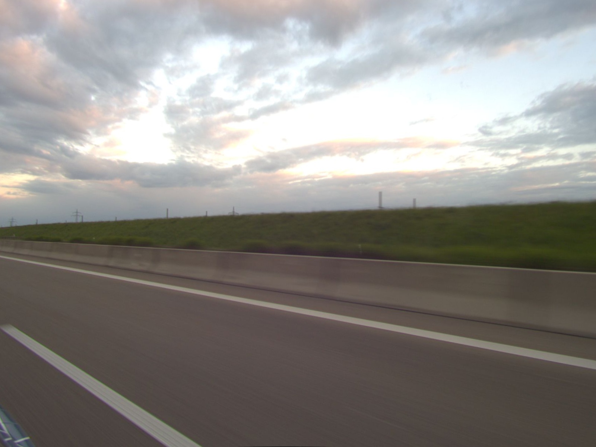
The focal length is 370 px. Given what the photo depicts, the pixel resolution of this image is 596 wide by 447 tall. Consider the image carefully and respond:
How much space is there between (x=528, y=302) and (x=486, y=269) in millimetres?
694

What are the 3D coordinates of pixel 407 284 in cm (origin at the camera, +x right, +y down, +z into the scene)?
(194, 105, 666)

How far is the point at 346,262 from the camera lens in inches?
295

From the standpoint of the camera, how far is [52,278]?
1167 cm

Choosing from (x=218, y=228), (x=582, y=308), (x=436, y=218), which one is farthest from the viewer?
(x=218, y=228)

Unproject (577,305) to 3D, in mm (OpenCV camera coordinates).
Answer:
(3757, 1075, 5129)

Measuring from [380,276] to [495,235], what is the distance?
23496 millimetres

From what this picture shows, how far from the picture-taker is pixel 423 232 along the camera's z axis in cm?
3065

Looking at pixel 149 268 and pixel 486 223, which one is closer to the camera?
pixel 149 268

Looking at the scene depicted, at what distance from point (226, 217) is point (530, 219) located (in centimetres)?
3667

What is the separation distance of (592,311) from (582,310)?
0.32 ft

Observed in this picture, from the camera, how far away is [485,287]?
5.84m

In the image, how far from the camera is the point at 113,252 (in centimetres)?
1425

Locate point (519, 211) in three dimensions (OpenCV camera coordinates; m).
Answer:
(16.65, -0.91, 28.56)

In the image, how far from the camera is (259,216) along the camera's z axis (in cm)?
4791

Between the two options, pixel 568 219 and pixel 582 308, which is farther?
pixel 568 219

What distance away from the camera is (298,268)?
27.0ft

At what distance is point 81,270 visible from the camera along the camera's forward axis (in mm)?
14182

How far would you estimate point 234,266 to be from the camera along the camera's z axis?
963cm

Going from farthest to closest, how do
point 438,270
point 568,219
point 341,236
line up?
point 341,236, point 568,219, point 438,270

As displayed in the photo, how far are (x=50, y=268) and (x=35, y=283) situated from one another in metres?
5.35

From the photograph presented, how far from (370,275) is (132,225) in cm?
6957
